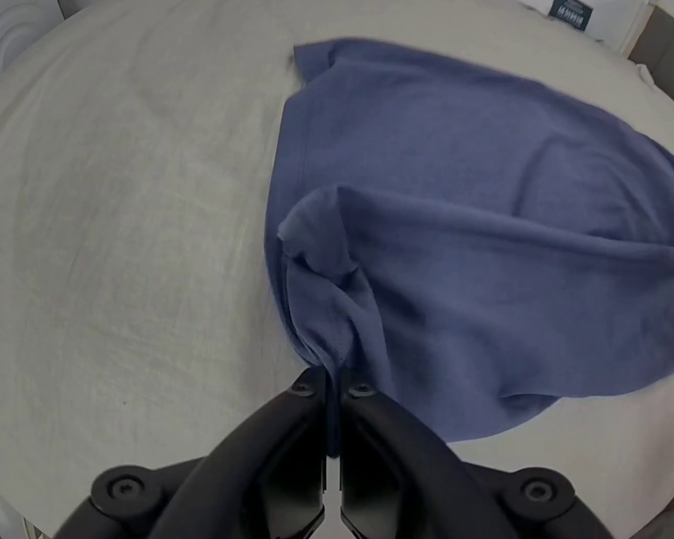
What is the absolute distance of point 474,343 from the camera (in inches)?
5.68

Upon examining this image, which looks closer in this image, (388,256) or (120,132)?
(388,256)

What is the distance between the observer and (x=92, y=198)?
0.168 m

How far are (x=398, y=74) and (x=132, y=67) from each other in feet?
1.006

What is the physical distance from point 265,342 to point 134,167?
167mm

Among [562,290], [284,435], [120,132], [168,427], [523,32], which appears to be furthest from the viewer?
[523,32]

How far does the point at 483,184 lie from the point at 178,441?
0.800ft

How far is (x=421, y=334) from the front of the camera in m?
0.145

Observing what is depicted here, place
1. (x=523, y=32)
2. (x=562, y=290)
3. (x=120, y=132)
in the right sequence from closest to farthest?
(x=562, y=290) < (x=120, y=132) < (x=523, y=32)

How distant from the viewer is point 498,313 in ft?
0.496

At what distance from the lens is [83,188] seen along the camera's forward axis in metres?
0.171

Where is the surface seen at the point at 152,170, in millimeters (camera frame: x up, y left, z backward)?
(70, 136, -179)

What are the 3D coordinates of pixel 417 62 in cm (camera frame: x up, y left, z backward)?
(19.4, -7.8, -22.3)

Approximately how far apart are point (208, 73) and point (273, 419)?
29.5cm

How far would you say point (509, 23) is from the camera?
368 mm

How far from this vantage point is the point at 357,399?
0.087 metres

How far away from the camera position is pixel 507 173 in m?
0.189

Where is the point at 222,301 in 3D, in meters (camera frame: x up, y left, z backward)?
(-0.018, 0.062, -0.150)

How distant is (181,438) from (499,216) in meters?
0.221

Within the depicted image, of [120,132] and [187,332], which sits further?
[120,132]

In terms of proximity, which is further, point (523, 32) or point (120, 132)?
point (523, 32)

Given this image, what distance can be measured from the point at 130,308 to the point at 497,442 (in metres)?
0.224

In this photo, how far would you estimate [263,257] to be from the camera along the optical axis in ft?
0.527
